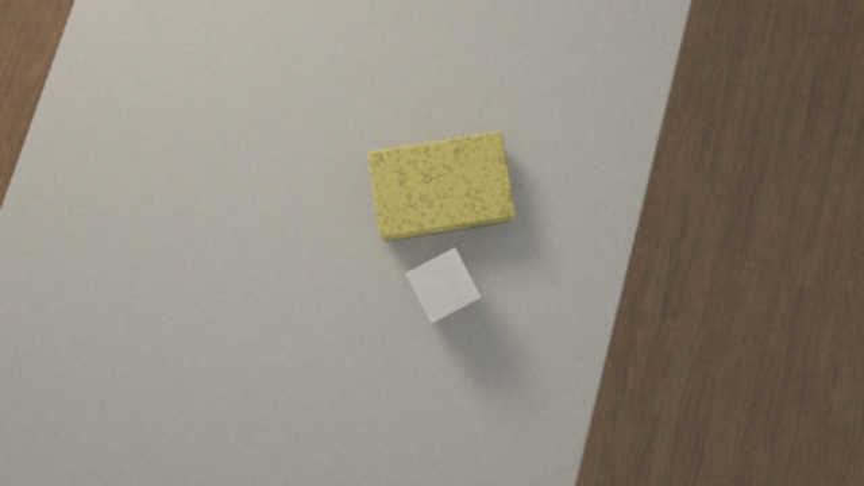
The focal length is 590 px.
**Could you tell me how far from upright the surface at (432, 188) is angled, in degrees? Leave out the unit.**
90

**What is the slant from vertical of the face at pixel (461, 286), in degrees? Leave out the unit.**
90

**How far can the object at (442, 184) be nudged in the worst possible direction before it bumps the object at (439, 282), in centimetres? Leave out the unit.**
2

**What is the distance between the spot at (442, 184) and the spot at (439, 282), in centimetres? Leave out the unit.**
8

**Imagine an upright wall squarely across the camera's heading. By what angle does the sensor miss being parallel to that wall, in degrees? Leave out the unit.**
84

